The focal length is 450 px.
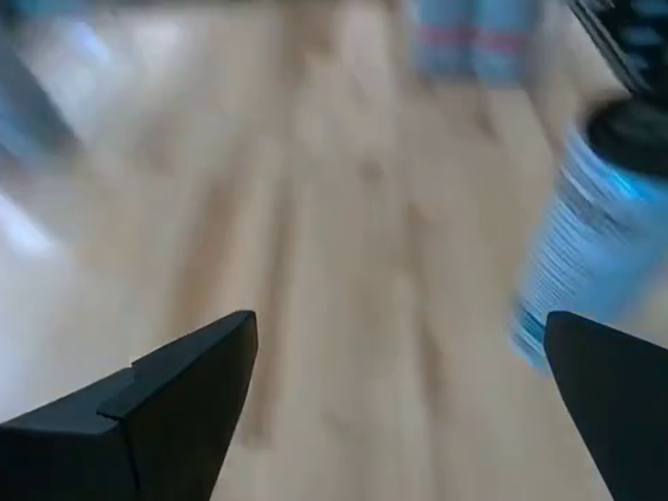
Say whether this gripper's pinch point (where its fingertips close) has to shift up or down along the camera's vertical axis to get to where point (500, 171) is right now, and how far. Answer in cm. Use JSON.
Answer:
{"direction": "up", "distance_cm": 8.6}

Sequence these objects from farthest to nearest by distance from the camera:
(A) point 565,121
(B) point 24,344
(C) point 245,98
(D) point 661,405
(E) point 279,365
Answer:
1. (C) point 245,98
2. (A) point 565,121
3. (B) point 24,344
4. (E) point 279,365
5. (D) point 661,405

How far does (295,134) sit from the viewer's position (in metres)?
0.44

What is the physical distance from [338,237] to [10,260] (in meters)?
0.27

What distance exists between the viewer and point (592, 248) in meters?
0.17

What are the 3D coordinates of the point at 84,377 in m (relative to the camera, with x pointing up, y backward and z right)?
(-0.083, -0.303, -0.162)

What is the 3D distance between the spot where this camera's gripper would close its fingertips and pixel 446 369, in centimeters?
17.8

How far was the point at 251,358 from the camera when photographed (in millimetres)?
104

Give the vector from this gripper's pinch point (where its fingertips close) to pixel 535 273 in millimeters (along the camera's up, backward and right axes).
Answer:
(9, -107, 81)

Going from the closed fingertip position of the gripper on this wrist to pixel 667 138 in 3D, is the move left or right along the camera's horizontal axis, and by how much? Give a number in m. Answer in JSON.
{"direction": "right", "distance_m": 0.102}

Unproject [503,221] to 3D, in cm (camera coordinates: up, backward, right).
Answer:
(2.2, -33.6, 13.0)

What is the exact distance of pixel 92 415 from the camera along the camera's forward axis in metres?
0.06

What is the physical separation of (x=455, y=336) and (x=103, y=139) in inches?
15.75

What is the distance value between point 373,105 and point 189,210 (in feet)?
0.68

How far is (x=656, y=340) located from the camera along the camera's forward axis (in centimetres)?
26.2

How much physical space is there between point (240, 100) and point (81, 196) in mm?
182

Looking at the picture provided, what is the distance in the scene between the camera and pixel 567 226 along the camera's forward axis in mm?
179

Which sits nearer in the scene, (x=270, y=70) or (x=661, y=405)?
(x=661, y=405)

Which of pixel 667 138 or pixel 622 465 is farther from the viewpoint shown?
pixel 667 138

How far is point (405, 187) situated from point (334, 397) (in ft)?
0.61

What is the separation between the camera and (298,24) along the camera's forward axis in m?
0.58

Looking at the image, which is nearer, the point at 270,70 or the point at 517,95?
the point at 517,95

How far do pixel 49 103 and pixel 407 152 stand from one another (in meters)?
0.34

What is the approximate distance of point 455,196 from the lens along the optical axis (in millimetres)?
360

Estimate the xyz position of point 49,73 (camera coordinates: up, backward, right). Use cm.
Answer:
(21.8, -57.6, -34.8)

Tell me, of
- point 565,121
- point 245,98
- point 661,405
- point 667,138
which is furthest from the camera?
point 245,98

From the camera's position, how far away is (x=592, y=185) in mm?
158
